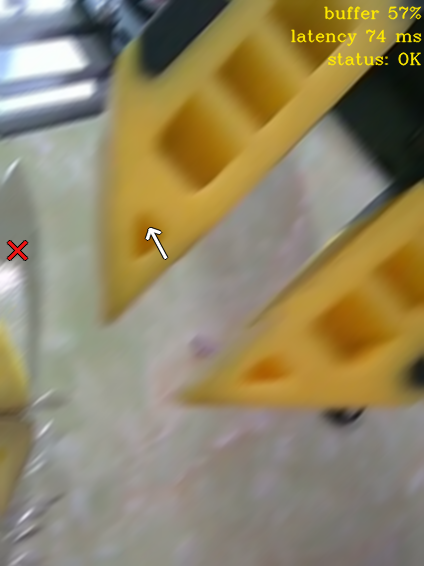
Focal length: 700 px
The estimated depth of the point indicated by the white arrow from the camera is 10.9 centimeters.
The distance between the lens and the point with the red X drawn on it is 35.6 centimeters.
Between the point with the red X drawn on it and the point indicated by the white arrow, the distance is 26.1 centimeters.
